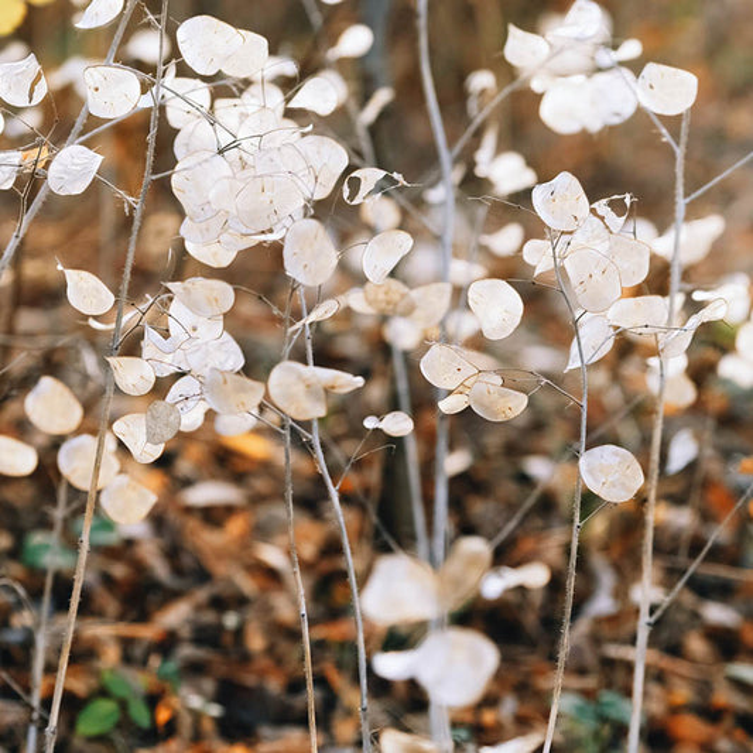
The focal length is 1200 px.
The camera is separated from the green leaf at (47, 551) by 94.2 cm.
In the real scene, the white seed pod at (455, 666) and the green leaf at (47, 551) are separated by 56.3 cm, point to point.
When the surface at (468, 616) and the thin plant stem at (108, 407) are compared by camera distance, the farther is the surface at (468, 616).
Of the surface at (247, 603) and the white seed pod at (455, 666), the one with the larger depth is the surface at (247, 603).
The surface at (136, 644) appears at a camera distance of 92.6 cm.
The estimated depth of the surface at (492, 475) from the camera is 123.3 cm.
